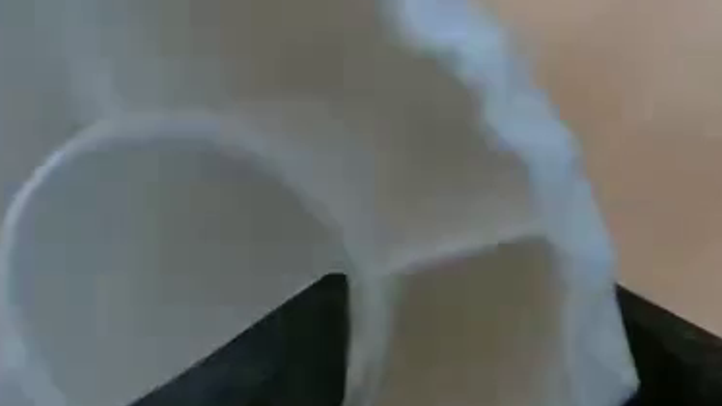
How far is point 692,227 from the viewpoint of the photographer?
30.2 cm

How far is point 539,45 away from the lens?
169 mm

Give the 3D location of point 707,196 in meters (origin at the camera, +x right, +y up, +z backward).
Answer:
(0.172, 0.003, -0.296)

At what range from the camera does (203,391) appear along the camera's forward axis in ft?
0.219

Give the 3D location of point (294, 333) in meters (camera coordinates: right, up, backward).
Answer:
(-0.008, -0.017, -0.081)

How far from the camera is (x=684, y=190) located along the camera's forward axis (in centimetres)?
29.9

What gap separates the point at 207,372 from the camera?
7.1cm

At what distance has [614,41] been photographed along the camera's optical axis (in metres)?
0.164

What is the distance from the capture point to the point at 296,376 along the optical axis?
74mm

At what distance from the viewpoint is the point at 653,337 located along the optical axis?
78mm

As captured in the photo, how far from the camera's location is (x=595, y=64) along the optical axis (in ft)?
0.547
